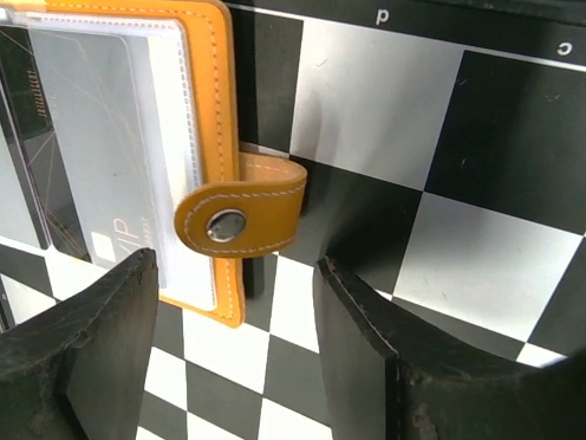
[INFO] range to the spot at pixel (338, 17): 113 millimeters.
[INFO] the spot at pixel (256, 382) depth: 197 millimeters.
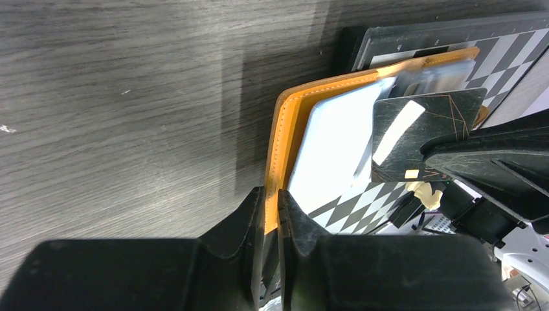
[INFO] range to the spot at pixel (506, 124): 162 millimeters.
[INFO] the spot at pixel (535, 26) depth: 231 millimeters.
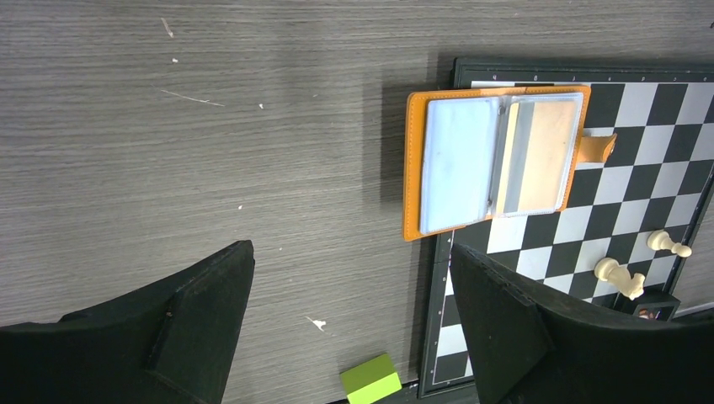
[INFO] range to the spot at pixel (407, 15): 246 millimeters.
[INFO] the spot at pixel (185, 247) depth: 260 millimeters.
